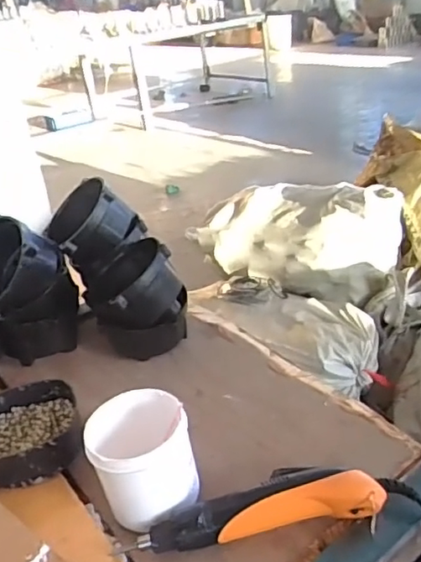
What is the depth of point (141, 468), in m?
0.51
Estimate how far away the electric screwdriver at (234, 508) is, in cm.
53.5
